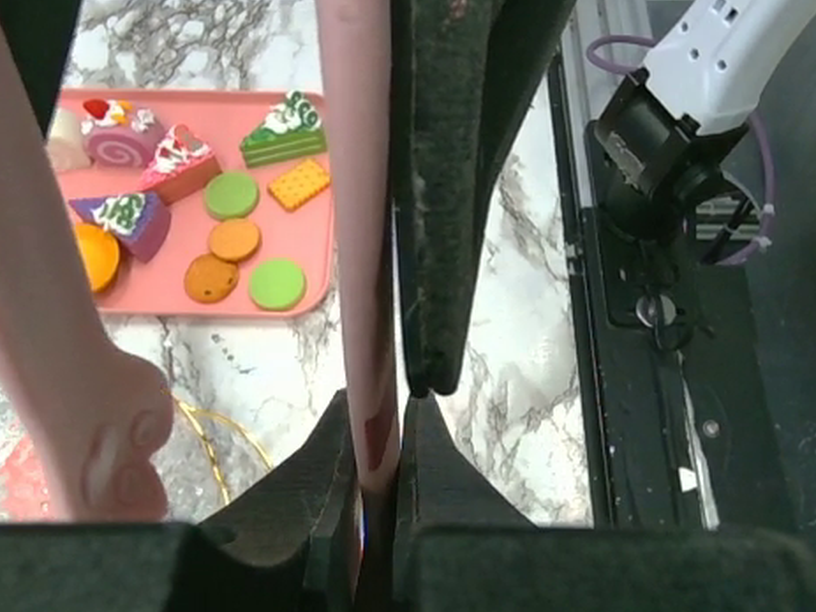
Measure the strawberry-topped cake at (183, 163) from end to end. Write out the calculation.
True size ~ 5.4 cm
Edges: (156, 193), (202, 143)
Apparent size = sqrt((202 - 156)**2 + (193 - 143)**2) = 68 px
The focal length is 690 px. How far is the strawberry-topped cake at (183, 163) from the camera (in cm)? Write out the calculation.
Depth = focal length * true size / apparent size = 690 * 5.4 / 68 = 54.8 cm
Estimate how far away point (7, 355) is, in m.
0.087
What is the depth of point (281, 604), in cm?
6.1
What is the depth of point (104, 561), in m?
0.035
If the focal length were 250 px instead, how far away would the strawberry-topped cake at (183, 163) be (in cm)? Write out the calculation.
Depth = focal length * true size / apparent size = 250 * 5.4 / 68 = 19.9 cm
